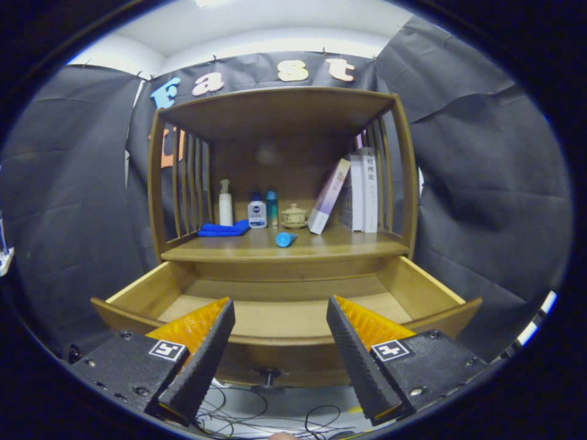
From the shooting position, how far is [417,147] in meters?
0.84

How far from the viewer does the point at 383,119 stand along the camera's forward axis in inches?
16.98

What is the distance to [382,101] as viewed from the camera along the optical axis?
1.167 feet

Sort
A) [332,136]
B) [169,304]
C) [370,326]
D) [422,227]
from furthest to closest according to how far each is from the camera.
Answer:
[422,227] > [332,136] > [169,304] > [370,326]

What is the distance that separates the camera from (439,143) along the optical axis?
667 mm

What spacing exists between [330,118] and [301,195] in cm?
32.2

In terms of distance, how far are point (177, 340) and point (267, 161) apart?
68.4 cm

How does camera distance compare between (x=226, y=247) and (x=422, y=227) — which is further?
(x=422, y=227)

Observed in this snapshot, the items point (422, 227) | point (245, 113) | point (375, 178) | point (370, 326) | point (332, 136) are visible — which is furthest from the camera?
point (422, 227)

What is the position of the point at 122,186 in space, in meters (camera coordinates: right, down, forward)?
(-1.088, -0.254, 0.877)

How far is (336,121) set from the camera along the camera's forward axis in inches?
20.22

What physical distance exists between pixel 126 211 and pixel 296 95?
4.084 ft

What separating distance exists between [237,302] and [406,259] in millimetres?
362

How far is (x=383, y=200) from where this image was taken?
1.617 feet

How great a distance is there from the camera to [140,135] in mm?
893

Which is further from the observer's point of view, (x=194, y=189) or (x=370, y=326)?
(x=194, y=189)

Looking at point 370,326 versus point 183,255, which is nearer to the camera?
point 370,326

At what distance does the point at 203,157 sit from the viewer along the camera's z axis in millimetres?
629

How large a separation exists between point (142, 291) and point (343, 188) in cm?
62.9

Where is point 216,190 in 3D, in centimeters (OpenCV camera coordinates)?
(-28.2, -12.4, 68.3)

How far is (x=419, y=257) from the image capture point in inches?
34.79

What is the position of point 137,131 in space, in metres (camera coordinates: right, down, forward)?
(-1.065, -0.718, 0.878)

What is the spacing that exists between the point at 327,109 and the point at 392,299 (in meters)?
0.54
